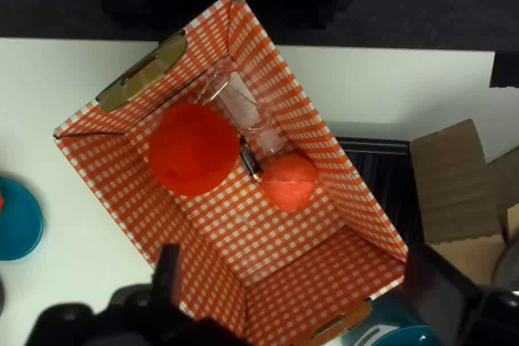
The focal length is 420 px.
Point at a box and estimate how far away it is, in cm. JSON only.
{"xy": [281, 267], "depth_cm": 44.3}
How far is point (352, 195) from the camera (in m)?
0.352
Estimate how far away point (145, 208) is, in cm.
38.1
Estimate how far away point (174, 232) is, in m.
0.397
